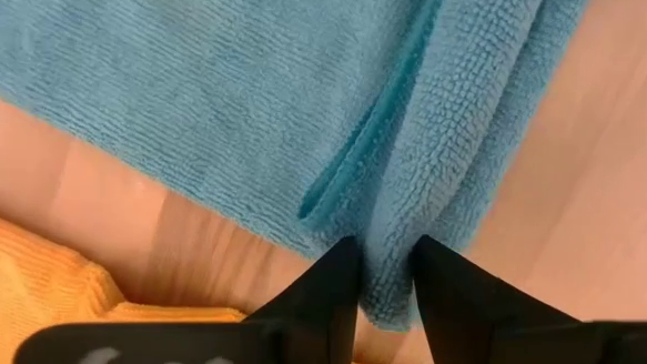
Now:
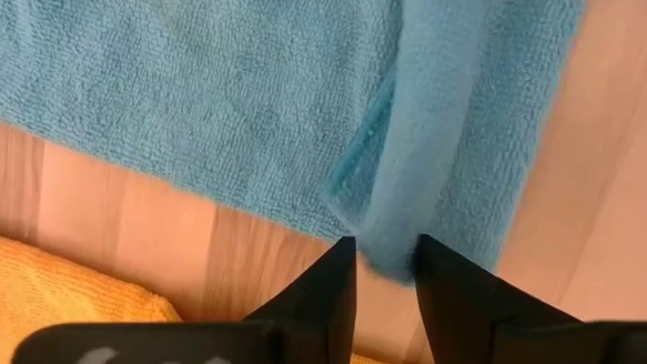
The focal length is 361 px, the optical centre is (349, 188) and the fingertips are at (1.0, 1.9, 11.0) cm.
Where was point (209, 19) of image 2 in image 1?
out of view
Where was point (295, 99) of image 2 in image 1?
[269, 97]
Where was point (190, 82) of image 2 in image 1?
[157, 57]
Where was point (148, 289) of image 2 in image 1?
[83, 254]
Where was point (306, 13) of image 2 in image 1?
[293, 11]
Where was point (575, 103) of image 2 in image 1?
[549, 122]
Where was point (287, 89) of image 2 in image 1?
[262, 85]
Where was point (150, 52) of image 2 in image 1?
[117, 15]
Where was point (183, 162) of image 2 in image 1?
[137, 140]
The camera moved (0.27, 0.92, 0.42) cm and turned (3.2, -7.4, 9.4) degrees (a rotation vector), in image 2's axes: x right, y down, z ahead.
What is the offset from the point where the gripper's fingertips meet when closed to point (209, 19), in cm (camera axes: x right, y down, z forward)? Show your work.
In image 1: out of view, so can't triangulate
Depth by eye ≈ 12.1 cm
Right of the camera = (x - centre x) · depth / focal length = (209 - 349) · 12.1 / 361 = -4.7 cm
Down from the camera = (y - centre y) · depth / focal length = (19 - 188) · 12.1 / 361 = -5.7 cm
Offset = (right, down, depth) - fingertips = (-4.7, -5.7, 12.1) - (1.0, 1.9, 11.0) = (-5.7, -7.6, 1.1) cm
Would closing now pinch that exact spot? no
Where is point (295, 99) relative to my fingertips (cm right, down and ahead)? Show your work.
In image 1: (269, 97)
Lens distortion: small
Without the rotation = (269, 97) rotated by (-3.2, 7.4, -9.4) degrees = (306, 130)
Parallax in y = 130 - 99 = 31 px
Pixels from centre = 130 - 188 = -58 px
Depth = (focal length · move down - pixels from centre · move ahead) / parallax = (361 · 0.92 - (-58) · 0.42) / 31 = (332.12 - (-24.36)) / 31 = 356.48 / 31 = 11.5 cm
Right of the camera = (x - centre x) · depth / focal length = (295 - 349) · 11.5 / 361 = -1.7 cm
Down from the camera = (y - centre y) · depth / focal length = (99 - 188) · 11.5 / 361 = -2.8 cm
Offset = (right, down, depth) - fingertips = (-1.7, -2.8, 11.5) - (1.0, 1.9, 11.0) = (-2.7, -4.7, 0.5) cm
Would closing now pinch that exact spot? no
